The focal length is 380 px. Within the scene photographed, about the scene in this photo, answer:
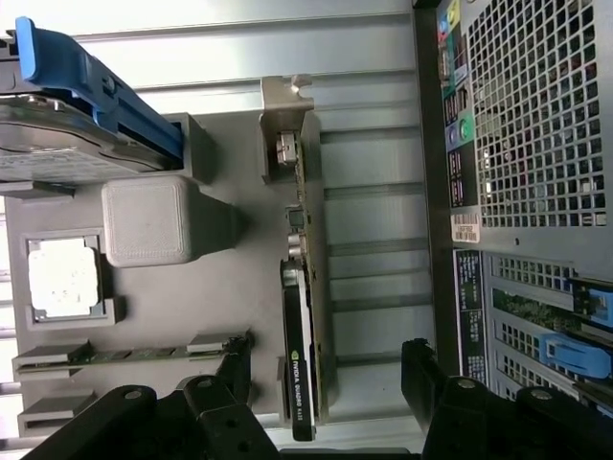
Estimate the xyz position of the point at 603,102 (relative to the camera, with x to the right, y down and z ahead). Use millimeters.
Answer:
(97, -43, 121)

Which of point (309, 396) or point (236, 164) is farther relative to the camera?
point (236, 164)

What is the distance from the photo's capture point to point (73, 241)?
0.243 m

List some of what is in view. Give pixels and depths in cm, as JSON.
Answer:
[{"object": "CPU", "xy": [62, 278], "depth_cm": 24.2}, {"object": "silver bracket", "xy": [286, 125], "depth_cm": 16.5}, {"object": "grey tray", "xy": [239, 287], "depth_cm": 26.1}, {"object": "RAM", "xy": [124, 356], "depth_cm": 24.3}, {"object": "gpu", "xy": [304, 316], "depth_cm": 18.4}, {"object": "drive", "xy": [58, 144], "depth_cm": 14.7}]

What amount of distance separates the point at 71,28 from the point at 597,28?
303 millimetres

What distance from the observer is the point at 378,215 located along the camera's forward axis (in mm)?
265

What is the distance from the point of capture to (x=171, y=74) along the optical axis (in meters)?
0.262

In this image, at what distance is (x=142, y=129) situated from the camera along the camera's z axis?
165 mm

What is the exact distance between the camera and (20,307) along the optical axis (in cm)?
25.6

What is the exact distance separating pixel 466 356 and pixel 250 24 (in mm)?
272

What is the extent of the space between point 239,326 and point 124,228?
0.517 ft

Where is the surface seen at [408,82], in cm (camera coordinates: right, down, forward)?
(7.2, -10.6, 26.2)

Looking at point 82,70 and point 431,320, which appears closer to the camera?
point 82,70

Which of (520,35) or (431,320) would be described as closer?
(520,35)

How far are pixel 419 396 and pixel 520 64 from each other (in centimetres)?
14.7

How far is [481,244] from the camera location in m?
0.211

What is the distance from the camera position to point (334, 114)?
0.264 meters

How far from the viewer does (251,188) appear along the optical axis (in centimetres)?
26.1
